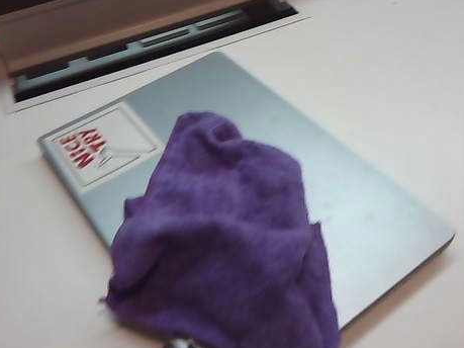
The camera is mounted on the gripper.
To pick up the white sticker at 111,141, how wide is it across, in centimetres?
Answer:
8.5cm.
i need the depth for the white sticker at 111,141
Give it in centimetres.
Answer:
45.5cm.
